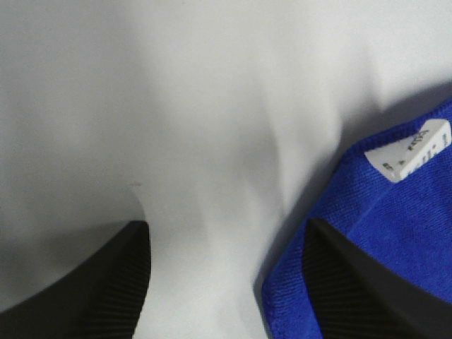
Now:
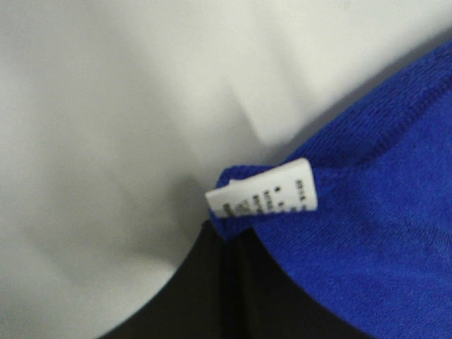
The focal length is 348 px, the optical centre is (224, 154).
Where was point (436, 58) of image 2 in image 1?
out of view
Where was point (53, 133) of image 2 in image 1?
[240, 29]
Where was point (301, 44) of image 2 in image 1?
[420, 21]
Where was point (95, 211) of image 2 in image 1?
[247, 108]
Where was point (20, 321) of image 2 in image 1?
[166, 186]
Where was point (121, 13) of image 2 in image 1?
out of view
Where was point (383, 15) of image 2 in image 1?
out of view
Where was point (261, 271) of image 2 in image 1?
on the gripper
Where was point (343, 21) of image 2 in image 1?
[450, 14]
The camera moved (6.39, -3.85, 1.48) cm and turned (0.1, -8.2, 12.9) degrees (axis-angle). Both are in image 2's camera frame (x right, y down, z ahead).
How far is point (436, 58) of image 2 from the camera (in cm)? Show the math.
In image 1: out of view, so can't triangulate
Estimated depth ≈ 12.7 cm
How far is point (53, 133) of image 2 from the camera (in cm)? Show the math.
In image 1: (240, 29)
Lens distortion: small
Corrected for the turn = (240, 29) rotated by (-0.1, 8.2, -12.9) degrees = (261, 22)
Shift in x = 261 - 53 = 208 px
Pixels from centre = 261 - 224 = 37 px
Depth = (focal length × move right - pixels from centre × move ahead) / shift = (348 × 6.39 - 37 × 1.48) / 208 = (2223.72 - 54.76) / 208 = 2168.96 / 208 = 10.4 cm
